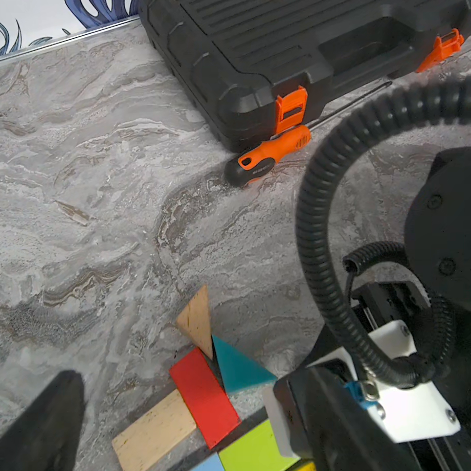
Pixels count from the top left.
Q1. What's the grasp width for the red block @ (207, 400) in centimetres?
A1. roughly 2.9 cm

